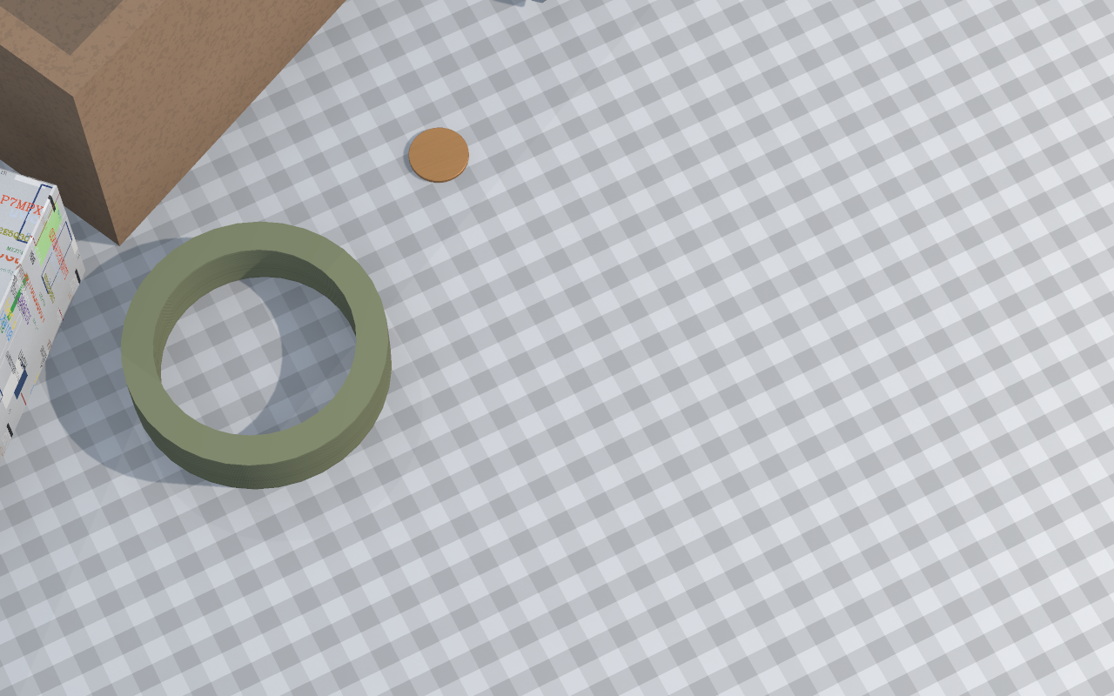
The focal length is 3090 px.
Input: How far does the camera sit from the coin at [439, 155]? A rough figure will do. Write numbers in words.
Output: one hundred twenty-one centimetres
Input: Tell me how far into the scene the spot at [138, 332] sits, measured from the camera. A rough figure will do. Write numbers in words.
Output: one hundred sixteen centimetres
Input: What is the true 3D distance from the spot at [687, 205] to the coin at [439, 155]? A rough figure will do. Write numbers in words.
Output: ten centimetres
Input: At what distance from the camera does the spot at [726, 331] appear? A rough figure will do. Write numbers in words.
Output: one hundred eighteen centimetres
